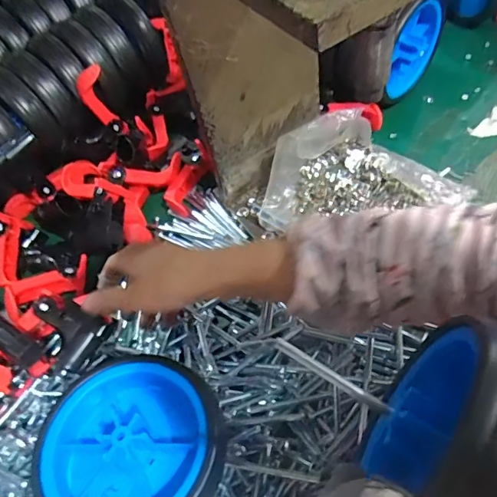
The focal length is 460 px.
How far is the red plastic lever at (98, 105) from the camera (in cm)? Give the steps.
Edge pixels: (88, 67), (119, 132)
Physical span ≈ 9.3 cm
Apparent span = √((119 - 88)² + (132 - 67)²) = 72 px
Depth = focal length × physical span / apparent span = 460 × 9.3 / 72 = 59.4 cm
